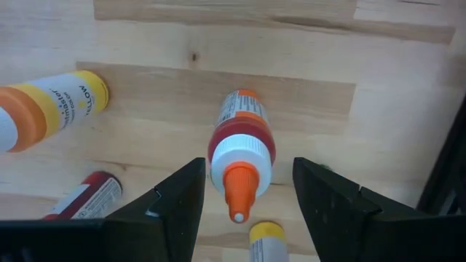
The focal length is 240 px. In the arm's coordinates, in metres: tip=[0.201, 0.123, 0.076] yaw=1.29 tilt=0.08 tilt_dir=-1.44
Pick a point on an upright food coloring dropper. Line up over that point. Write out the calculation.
Upright food coloring dropper: at (242, 157)
Going straight down, the gripper lands at: (254, 170)
Offset right in the picture: about -0.005 m
Offset up in the picture: about 0.011 m
Picture right, in the arm's axes = (cos(yaw), sin(yaw)) = (cos(1.29), sin(1.29)) = (0.277, 0.961)
Picture up, in the arm's axes = (-sin(yaw), cos(yaw)) = (-0.961, 0.277)
Move = offset right * picture right + offset up * picture up = -0.005 * (0.277, 0.961) + 0.011 * (-0.961, 0.277) = (-0.012, -0.002) m
New position = tip + move = (0.201, 0.123) + (-0.012, -0.002) = (0.189, 0.121) m
Length of the move = sqrt((-0.012)^2 + (-0.002)^2) = 0.012 m
Lined up before the move (within 0.02 m)? 0.012 < 0.02, so yes
